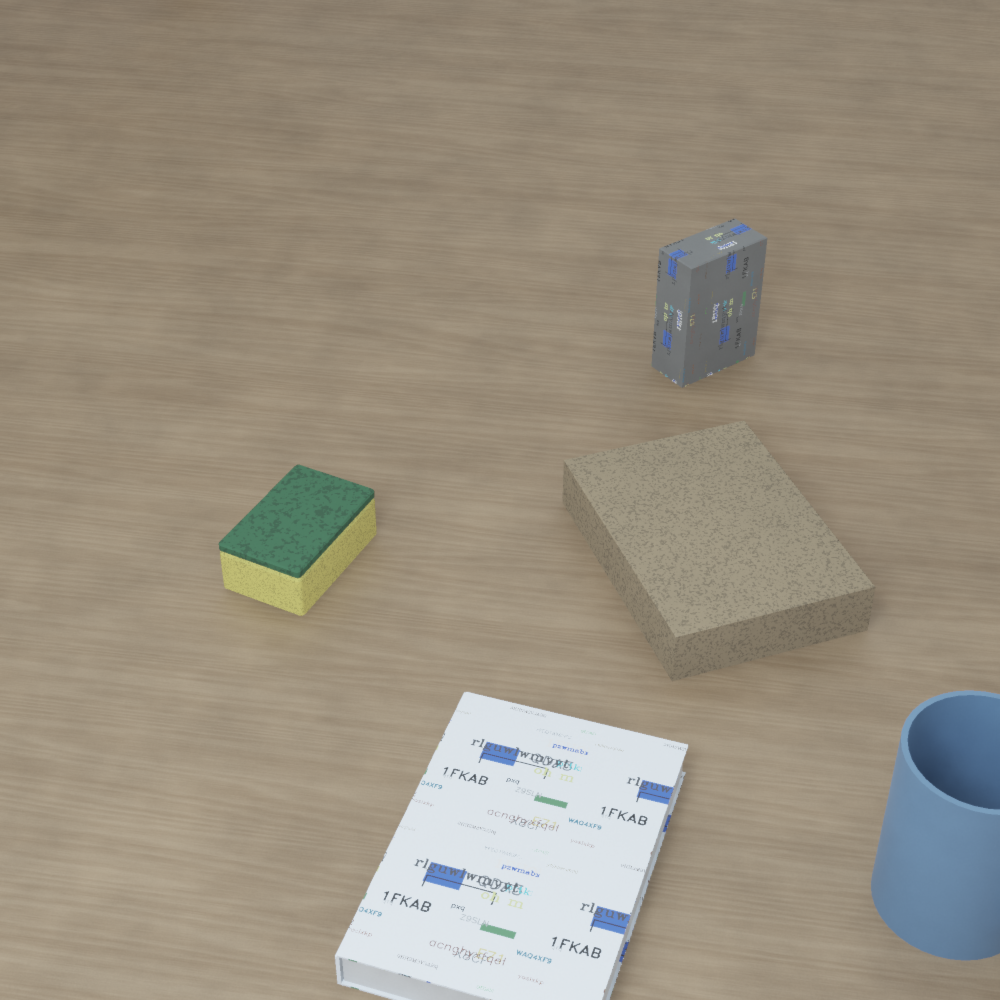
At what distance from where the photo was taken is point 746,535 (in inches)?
40.01

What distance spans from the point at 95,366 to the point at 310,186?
0.935ft

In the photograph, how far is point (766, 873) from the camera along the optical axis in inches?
34.17

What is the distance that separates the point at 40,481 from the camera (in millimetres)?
1112

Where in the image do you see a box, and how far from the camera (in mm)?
(708,301), 1160 mm

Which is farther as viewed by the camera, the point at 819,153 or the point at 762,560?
the point at 819,153

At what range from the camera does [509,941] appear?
80.9 cm

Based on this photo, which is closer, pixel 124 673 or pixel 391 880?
pixel 391 880

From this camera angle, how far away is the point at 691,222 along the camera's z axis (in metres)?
1.37

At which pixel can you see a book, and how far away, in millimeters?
(516, 861), 846 millimeters

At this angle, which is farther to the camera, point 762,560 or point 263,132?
point 263,132

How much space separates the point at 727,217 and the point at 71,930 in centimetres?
78.3

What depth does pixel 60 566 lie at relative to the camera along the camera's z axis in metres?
1.05

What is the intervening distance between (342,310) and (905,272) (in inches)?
16.53

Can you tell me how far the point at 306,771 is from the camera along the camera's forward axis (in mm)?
920

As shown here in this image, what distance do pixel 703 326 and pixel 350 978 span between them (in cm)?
53.2

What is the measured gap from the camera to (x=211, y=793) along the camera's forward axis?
0.91 m

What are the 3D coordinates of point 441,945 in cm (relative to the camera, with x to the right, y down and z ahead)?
(-2.7, 20.5, 80.8)

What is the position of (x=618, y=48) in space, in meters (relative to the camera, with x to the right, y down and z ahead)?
(0.109, -0.415, 1.614)
